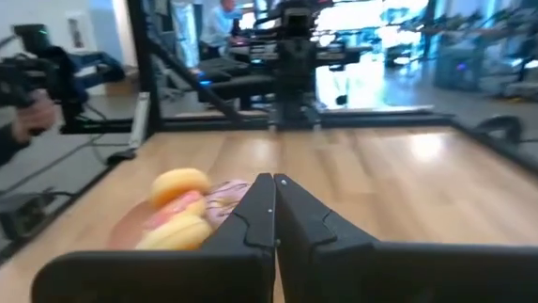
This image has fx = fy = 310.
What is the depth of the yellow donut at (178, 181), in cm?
39.4
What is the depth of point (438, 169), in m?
0.511
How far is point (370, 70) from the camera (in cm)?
460.9
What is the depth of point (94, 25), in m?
4.028
